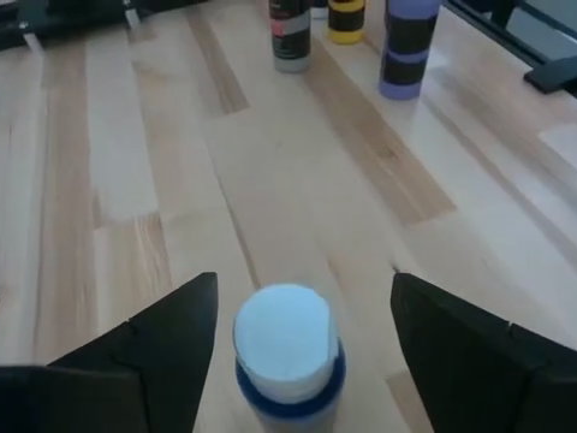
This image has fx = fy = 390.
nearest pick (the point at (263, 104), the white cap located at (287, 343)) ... The white cap located at (287, 343)
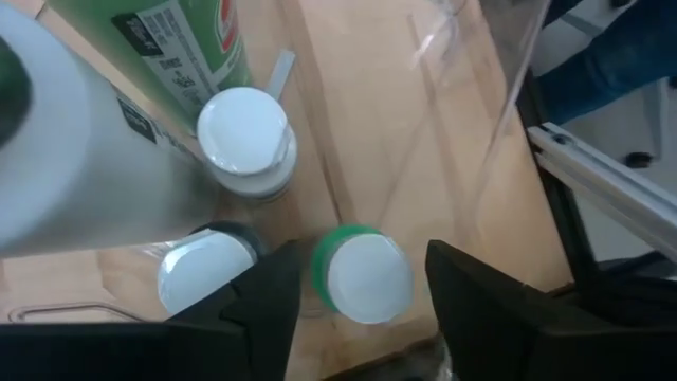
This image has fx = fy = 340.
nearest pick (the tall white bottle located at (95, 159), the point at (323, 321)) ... The tall white bottle located at (95, 159)
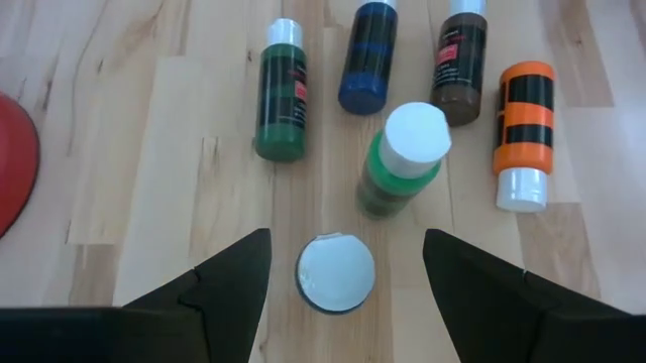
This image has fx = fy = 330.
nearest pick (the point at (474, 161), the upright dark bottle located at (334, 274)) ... The upright dark bottle located at (334, 274)
